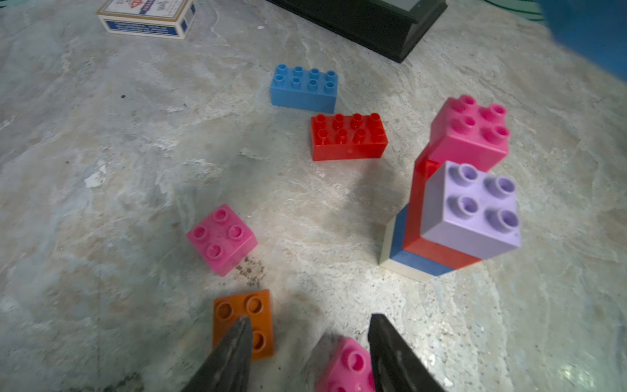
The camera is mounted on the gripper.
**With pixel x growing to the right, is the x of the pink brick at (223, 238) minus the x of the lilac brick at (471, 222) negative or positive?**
negative

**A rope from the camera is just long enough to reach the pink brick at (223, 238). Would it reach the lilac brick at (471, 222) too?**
yes

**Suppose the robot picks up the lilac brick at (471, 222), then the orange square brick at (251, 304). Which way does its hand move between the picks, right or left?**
left

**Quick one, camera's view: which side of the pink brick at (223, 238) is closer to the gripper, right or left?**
right

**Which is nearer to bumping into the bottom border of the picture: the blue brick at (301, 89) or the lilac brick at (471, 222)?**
the lilac brick

